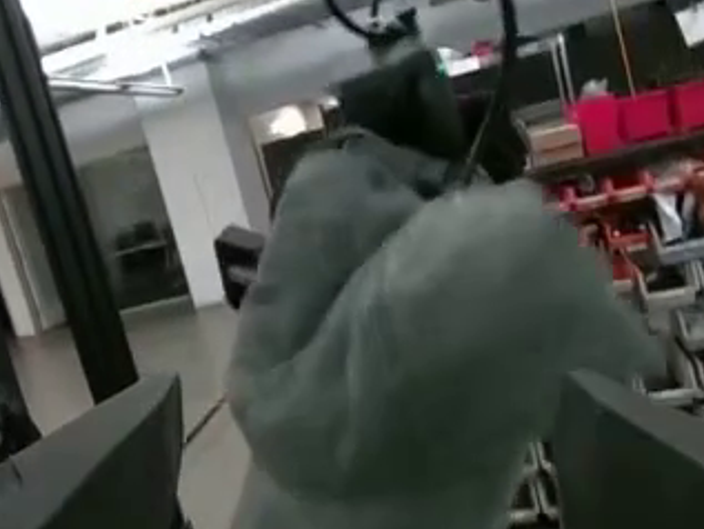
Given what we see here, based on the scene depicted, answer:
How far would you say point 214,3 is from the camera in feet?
16.937

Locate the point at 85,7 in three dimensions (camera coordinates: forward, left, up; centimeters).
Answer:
(488.5, 187.4, 179.7)

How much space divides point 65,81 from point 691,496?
19.510 ft

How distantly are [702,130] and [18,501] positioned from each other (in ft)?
8.007

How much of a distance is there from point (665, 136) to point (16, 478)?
7.933 ft

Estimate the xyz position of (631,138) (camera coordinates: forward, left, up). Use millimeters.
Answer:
(2257, -847, 382)

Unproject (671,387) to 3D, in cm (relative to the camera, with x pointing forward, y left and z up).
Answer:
(232.2, -100.1, -39.0)

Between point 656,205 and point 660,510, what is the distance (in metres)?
2.341

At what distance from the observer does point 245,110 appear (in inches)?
233.48

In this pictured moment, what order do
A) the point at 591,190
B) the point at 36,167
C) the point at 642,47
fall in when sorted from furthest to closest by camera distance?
1. the point at 642,47
2. the point at 591,190
3. the point at 36,167

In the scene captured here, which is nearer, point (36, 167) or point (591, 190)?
point (36, 167)

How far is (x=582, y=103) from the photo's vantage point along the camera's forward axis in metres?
2.277

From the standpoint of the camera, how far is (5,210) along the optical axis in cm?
530.0

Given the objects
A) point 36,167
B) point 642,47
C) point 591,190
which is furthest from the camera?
point 642,47

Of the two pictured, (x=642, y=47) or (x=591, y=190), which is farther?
(x=642, y=47)

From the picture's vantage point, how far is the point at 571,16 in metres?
5.416

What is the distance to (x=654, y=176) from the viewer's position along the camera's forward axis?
224.9 cm

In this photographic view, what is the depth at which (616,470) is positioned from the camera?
9.0 cm

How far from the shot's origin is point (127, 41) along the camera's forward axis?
17.412 feet

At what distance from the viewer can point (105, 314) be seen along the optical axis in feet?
1.988

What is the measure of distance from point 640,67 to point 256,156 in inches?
118.35

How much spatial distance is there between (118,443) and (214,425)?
455.5 centimetres
